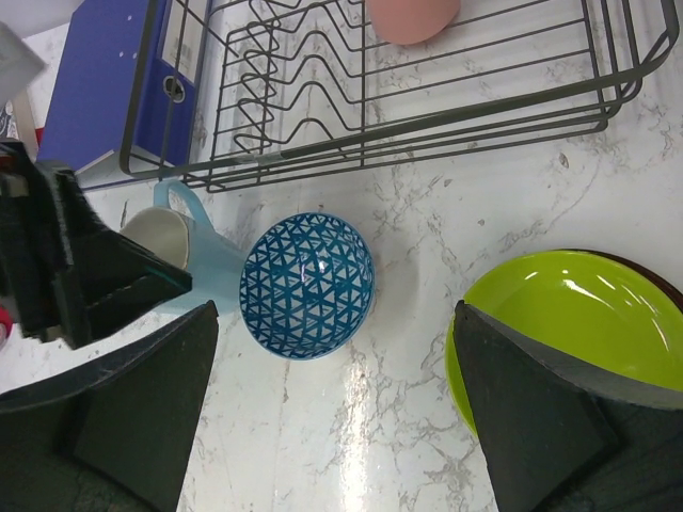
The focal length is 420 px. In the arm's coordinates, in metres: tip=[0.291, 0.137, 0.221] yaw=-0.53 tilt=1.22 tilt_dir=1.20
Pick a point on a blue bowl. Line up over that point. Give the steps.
Blue bowl: pixel (306, 285)
Spot straight below the gripper: (435, 358)
Offset right in the image ≈ -0.109 m
Offset up in the image ≈ 0.067 m
Image right, in the arm's axes = (cos(yaw), sin(yaw)) = (cos(-0.53), sin(-0.53)) = (0.863, -0.506)
Image up, in the arm's axes = (-sin(yaw), cos(yaw)) = (0.506, 0.863)
Move = offset right * image right + offset up * image up = -0.109 * (0.863, -0.506) + 0.067 * (0.506, 0.863) = (-0.060, 0.113) m
Goal = tip + move = (0.291, 0.137) + (-0.060, 0.113) = (0.231, 0.250) m
Length of the move = sqrt((-0.060)^2 + 0.113^2) = 0.128 m
Lined up to begin with (within 0.02 m)? 0.128 >= 0.02, so no
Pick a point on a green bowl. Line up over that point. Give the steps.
Green bowl: pixel (577, 301)
Spot straight below the gripper: (435, 358)
Offset right in the image ≈ 0.104 m
Offset up in the image ≈ 0.033 m
Image right, in the arm's axes = (cos(yaw), sin(yaw)) = (cos(-0.53), sin(-0.53)) = (0.863, -0.506)
Image up, in the arm's axes = (-sin(yaw), cos(yaw)) = (0.506, 0.863)
Move = offset right * image right + offset up * image up = 0.104 * (0.863, -0.506) + 0.033 * (0.506, 0.863) = (0.106, -0.024) m
Goal = tip + move = (0.291, 0.137) + (0.106, -0.024) = (0.397, 0.113) m
Length of the move = sqrt(0.106^2 + (-0.024)^2) = 0.109 m
Lined up to begin with (within 0.02 m)? 0.109 >= 0.02, so no
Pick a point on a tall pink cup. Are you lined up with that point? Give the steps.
Tall pink cup: pixel (403, 21)
Spot straight below the gripper: (435, 358)
Offset right in the image ≈ 0.005 m, ignoring height (the point only appears left of the landing spot because of the viewpoint)
Offset up in the image ≈ 0.284 m
Image right, in the arm's axes = (cos(yaw), sin(yaw)) = (cos(-0.53), sin(-0.53)) = (0.863, -0.506)
Image up, in the arm's axes = (-sin(yaw), cos(yaw)) = (0.506, 0.863)
Move = offset right * image right + offset up * image up = 0.005 * (0.863, -0.506) + 0.284 * (0.506, 0.863) = (0.148, 0.243) m
Goal = tip + move = (0.291, 0.137) + (0.148, 0.243) = (0.439, 0.380) m
Length of the move = sqrt(0.148^2 + 0.243^2) = 0.285 m
Lined up (within 0.02 m)? 0.285 >= 0.02, so no
